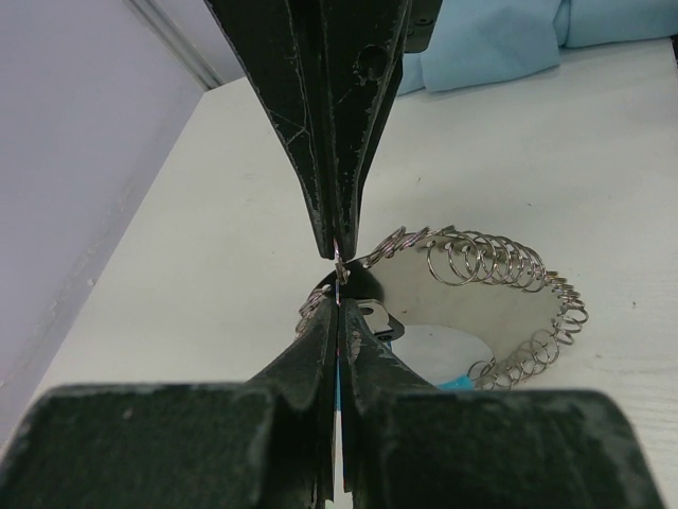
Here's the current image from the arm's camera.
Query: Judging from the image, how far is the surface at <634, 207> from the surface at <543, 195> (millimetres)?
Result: Around 61 mm, point to point.
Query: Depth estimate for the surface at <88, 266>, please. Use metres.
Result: Roughly 0.621 m from the viewpoint.
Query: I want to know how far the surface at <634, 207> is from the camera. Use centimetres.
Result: It's about 28.5 cm away.
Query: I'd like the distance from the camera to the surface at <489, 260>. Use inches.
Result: Close to 7.1 in.
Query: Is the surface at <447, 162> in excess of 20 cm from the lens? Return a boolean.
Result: True
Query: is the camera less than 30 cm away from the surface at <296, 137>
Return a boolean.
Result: True
